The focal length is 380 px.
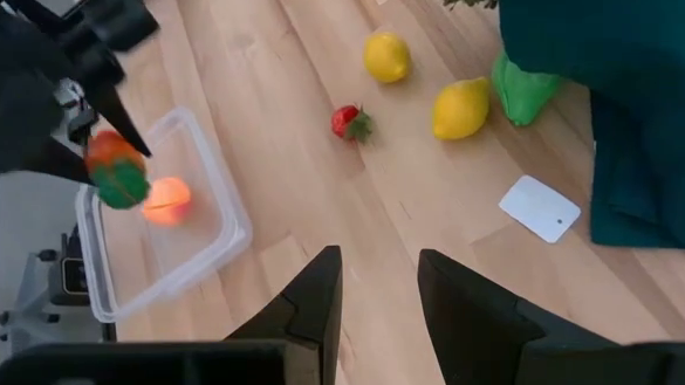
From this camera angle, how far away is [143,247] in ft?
1.426

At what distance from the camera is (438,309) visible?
0.088m

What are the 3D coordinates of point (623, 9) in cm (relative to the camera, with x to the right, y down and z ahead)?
(12.2, -8.0, 16.7)

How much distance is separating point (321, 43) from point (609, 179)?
0.308m

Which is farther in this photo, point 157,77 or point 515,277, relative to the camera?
point 157,77

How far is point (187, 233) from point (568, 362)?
0.420m

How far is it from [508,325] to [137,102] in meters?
0.576

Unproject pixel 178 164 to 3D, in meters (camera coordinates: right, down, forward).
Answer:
(-0.191, -0.033, 0.438)

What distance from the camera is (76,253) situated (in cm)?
42.4

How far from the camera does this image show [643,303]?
9.87 inches

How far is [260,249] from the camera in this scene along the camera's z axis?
37.5 cm

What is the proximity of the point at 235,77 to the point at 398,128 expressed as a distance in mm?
225

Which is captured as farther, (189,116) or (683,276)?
(189,116)

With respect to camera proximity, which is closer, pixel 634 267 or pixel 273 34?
pixel 634 267

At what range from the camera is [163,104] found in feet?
1.640

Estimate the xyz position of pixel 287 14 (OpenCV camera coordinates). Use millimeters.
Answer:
(-67, -216, 462)

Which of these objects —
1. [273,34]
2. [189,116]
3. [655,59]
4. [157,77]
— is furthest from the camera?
[157,77]

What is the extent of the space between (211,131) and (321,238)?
20.4 centimetres

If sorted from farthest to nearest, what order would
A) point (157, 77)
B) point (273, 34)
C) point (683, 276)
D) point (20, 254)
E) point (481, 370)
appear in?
point (20, 254) > point (157, 77) > point (273, 34) > point (683, 276) > point (481, 370)

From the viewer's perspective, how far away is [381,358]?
0.301 meters

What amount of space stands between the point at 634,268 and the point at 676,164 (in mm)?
79

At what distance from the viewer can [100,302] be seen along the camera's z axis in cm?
36.4

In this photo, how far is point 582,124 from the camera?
298mm
